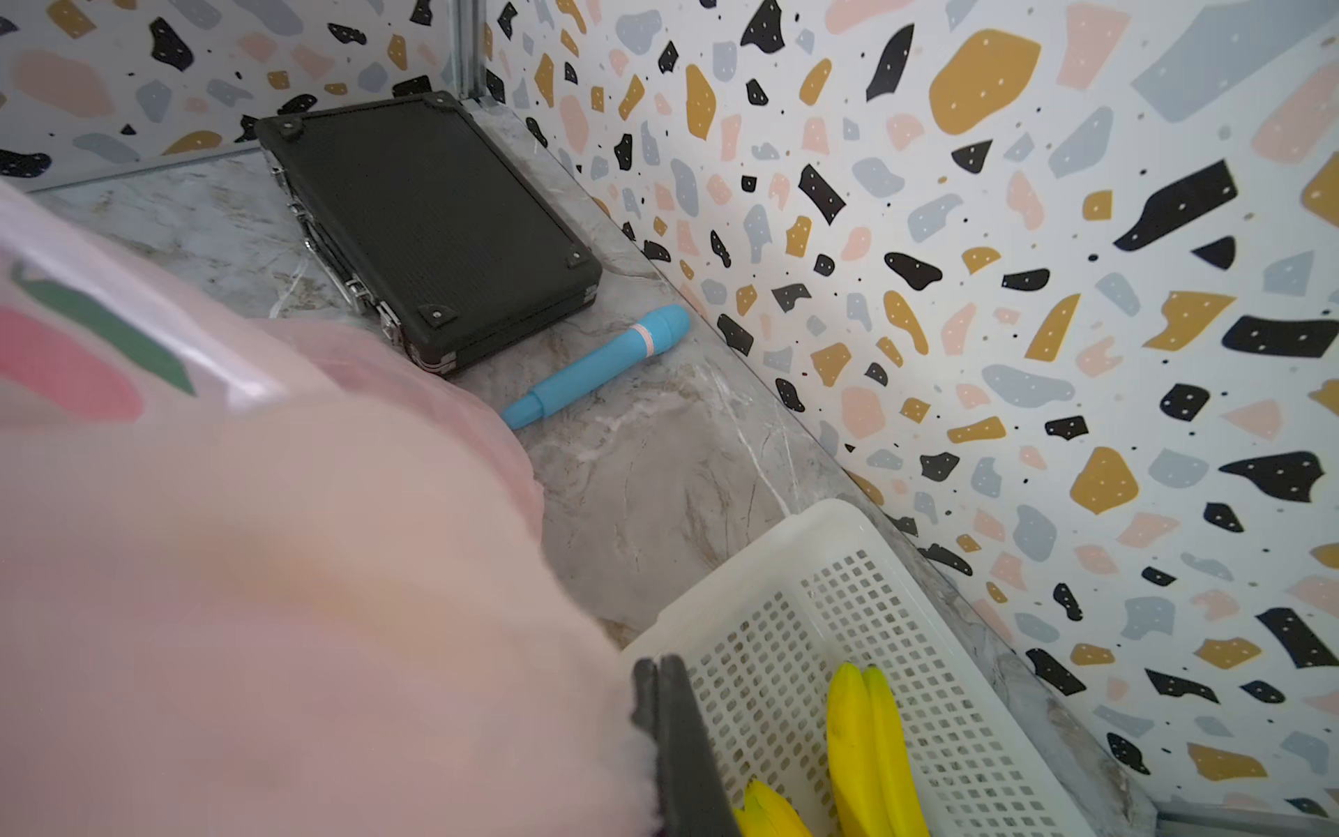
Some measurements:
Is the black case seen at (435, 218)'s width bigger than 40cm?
Nope.
